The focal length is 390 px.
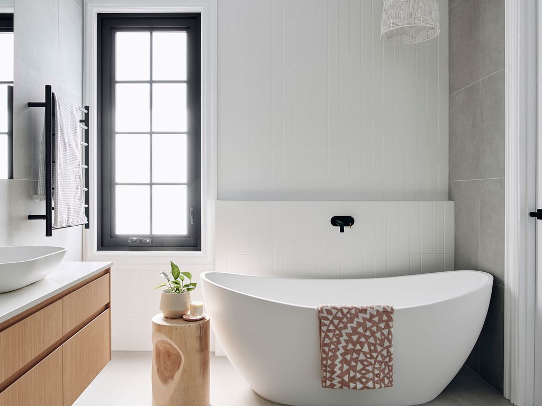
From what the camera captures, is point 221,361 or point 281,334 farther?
point 221,361

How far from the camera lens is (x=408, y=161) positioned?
9.21 ft

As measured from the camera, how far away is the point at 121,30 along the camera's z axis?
2787mm

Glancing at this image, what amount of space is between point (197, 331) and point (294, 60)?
75.0 inches

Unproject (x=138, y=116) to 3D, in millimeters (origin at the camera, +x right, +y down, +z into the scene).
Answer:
(-973, -640, 2811)

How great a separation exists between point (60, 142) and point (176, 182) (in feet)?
3.02

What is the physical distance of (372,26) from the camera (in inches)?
109

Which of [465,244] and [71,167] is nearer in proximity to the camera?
[71,167]

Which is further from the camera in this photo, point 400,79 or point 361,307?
point 400,79

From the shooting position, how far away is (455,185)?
2738 mm

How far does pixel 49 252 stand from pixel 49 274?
0.10m

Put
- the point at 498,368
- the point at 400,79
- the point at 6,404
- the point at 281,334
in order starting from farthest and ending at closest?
1. the point at 400,79
2. the point at 498,368
3. the point at 281,334
4. the point at 6,404

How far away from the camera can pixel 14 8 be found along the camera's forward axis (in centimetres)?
182

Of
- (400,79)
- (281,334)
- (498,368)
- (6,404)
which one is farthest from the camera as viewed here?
(400,79)

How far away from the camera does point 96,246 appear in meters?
2.75

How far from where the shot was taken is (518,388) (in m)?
2.14

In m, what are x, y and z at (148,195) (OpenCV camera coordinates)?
(-0.91, -0.05, 2.83)

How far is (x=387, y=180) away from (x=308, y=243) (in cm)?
72

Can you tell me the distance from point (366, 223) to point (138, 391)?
178cm

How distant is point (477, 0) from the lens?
2.46 m

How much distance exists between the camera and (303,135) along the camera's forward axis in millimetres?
2758

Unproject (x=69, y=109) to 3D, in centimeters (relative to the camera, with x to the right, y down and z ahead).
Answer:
(-116, -54, 218)

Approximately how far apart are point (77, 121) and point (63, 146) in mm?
288
